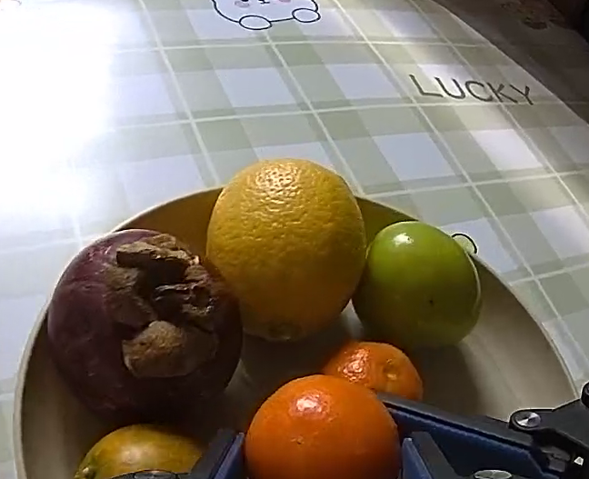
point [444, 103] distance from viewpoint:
15.2 inches.
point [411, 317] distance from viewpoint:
9.2 inches.
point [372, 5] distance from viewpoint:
17.5 inches.
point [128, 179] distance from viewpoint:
11.3 inches.
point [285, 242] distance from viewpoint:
8.4 inches.
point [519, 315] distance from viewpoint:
10.1 inches.
